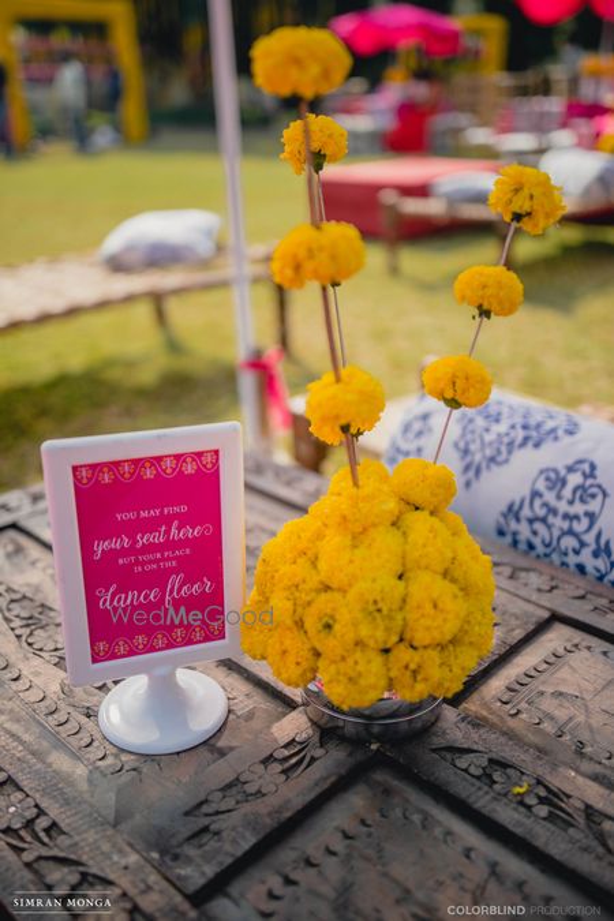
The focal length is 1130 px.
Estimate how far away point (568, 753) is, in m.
0.792
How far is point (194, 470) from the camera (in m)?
0.785
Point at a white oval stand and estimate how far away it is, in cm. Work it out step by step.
Pixel: (163, 711)
Endpoints: (98, 722), (227, 700)
Size in pixels = √((227 − 98)² + (722 − 700)²) = 131 px
Physical size ≈ 9.5 cm
Depth = focal length × physical size ÷ size in pixels = 1130 × 9.5 ÷ 131 = 81.9 cm
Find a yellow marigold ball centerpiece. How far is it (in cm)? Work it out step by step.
Pixel: (373, 523)
Endpoints: (329, 32), (384, 736)
Size in pixels = √((384 − 329)² + (736 − 32)²) = 706 px
Physical size ≈ 45.8 cm
Depth = focal length × physical size ÷ size in pixels = 1130 × 45.8 ÷ 706 = 73.3 cm
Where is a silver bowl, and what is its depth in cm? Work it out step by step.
Pixel: (371, 717)
Endpoints: (306, 711), (434, 721)
Size in pixels = √((434 − 306)² + (721 − 711)²) = 128 px
Physical size ≈ 9.0 cm
Depth = focal length × physical size ÷ size in pixels = 1130 × 9.0 ÷ 128 = 79.5 cm
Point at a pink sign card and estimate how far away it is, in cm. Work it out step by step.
Pixel: (146, 546)
Endpoints: (138, 671), (157, 431)
Size in pixels = √((157 − 138)² + (671 − 431)²) = 241 px
Physical size ≈ 16.9 cm
Depth = focal length × physical size ÷ size in pixels = 1130 × 16.9 ÷ 241 = 79.2 cm
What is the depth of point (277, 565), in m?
0.775
